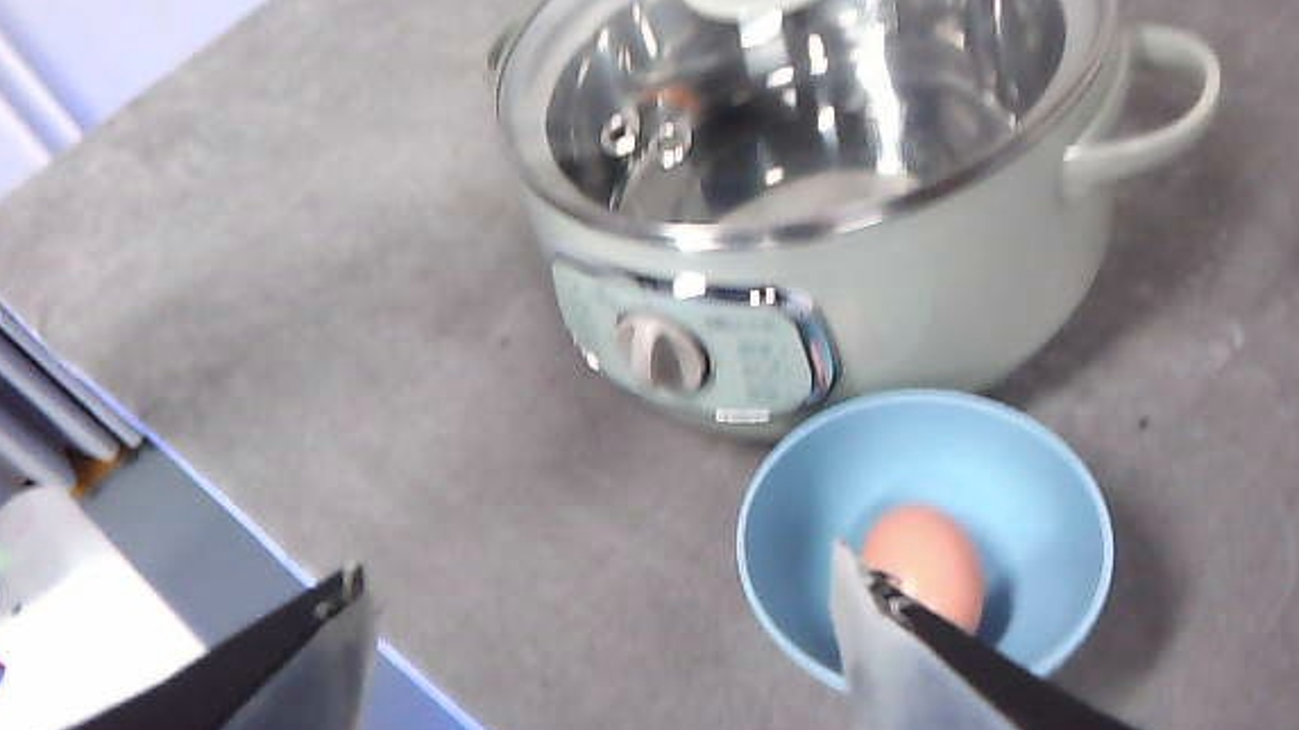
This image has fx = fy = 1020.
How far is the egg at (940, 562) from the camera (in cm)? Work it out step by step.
True span: about 4.3 cm
Opposite edges: (878, 521), (985, 592)
Span in the image = sqrt((985 - 878)^2 + (592 - 521)^2) = 128 px
Depth = focal length * true span / span in the image = 1020 * 4.3 / 128 = 34.3 cm
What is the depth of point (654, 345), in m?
0.376
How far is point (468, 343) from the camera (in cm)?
54.0
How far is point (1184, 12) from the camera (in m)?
0.543
